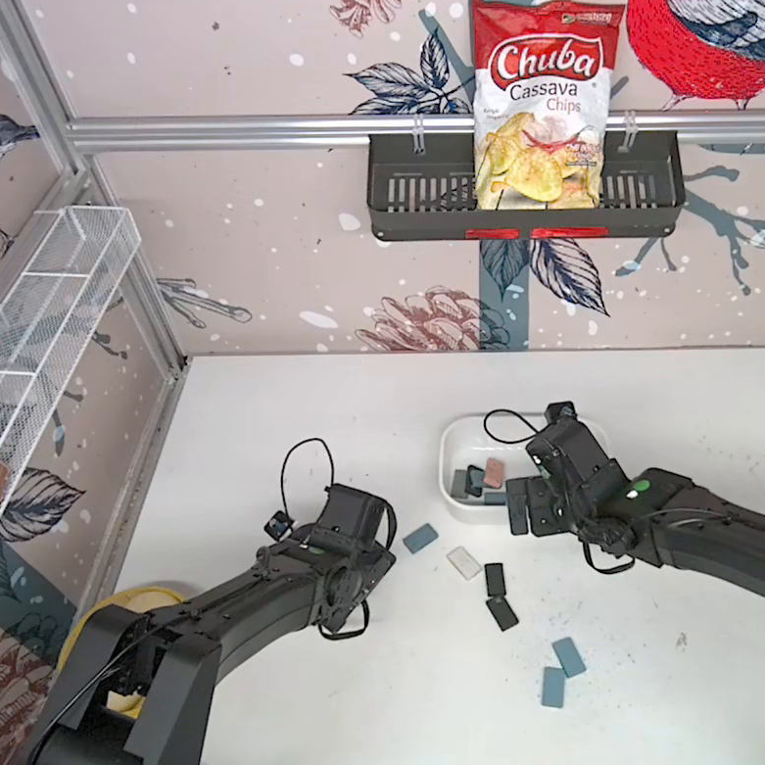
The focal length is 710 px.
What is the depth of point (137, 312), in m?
1.171
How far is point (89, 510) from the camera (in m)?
1.025
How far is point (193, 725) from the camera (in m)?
0.458
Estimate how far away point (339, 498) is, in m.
0.747
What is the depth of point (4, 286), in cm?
81.0
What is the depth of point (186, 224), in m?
1.092
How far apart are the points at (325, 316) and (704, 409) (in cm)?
65.6
